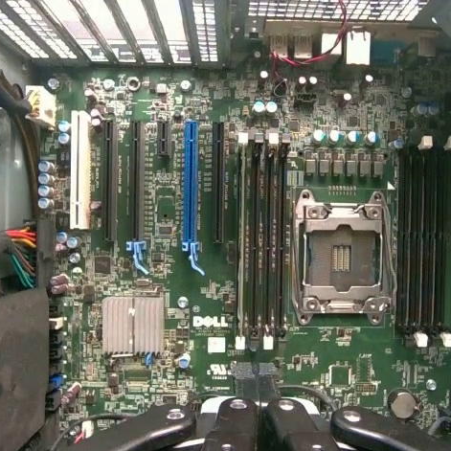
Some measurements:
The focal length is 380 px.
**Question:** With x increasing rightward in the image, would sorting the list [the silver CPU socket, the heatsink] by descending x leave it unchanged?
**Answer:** yes

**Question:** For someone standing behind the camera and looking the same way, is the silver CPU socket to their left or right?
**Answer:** right

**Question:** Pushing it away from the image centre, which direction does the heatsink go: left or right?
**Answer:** left

